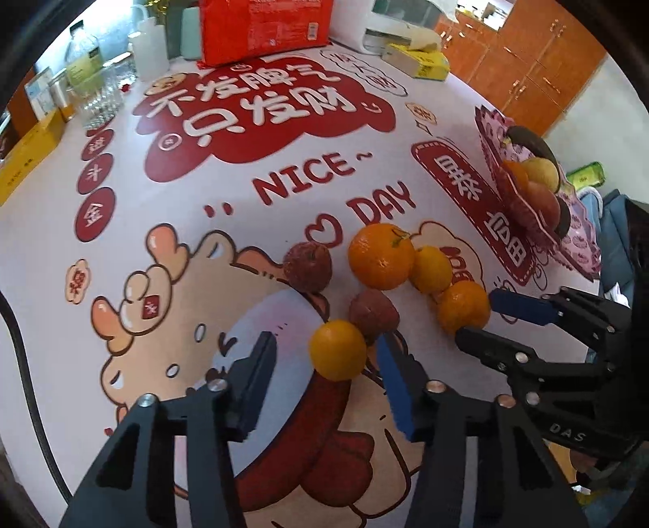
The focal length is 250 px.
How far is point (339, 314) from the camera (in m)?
0.164
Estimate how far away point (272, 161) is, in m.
0.206
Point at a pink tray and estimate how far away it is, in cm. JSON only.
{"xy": [498, 134], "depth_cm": 26.0}
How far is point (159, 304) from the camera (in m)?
0.143
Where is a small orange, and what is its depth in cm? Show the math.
Location: (338, 350)
Edge pixels: (309, 355), (366, 346)
Span in the image = √((366 - 309)² + (355 - 346)²) = 58 px
Real span ≈ 3.2 cm
Depth = focal length · real span / span in the image = 250 · 3.2 / 58 = 13.8 cm
